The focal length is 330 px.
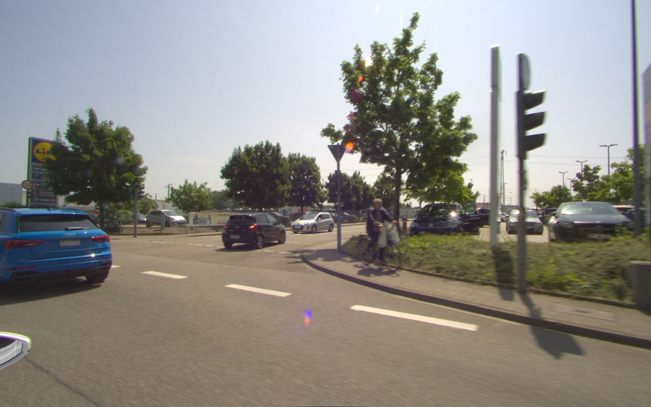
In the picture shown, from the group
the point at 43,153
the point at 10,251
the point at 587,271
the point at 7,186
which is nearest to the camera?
the point at 10,251

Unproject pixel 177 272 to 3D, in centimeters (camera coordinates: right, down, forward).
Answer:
(-369, 150, 827)

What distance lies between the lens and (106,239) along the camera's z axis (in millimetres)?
6647

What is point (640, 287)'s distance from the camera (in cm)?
494

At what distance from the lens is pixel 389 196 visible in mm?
66830

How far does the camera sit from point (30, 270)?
16.9 feet

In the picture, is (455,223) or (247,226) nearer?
(455,223)

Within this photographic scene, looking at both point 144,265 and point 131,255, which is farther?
point 131,255

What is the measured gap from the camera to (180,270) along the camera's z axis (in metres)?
8.59

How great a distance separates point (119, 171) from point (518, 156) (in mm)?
30228

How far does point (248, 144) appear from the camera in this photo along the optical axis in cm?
3294

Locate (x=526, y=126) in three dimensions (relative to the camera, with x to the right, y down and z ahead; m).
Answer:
(3.36, -1.35, 5.59)

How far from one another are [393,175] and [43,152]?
29900mm

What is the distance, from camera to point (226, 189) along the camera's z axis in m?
32.9

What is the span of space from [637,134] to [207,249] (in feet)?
45.2

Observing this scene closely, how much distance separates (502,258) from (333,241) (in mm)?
11492

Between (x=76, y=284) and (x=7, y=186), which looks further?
(x=7, y=186)

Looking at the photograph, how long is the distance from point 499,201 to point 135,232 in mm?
21272

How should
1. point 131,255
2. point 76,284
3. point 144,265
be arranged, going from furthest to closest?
1. point 131,255
2. point 144,265
3. point 76,284

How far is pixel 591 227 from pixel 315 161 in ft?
116

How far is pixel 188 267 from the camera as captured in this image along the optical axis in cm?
919

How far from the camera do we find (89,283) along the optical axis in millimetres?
6930

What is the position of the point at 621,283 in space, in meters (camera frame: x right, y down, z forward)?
(4.64, 1.10, 5.23)
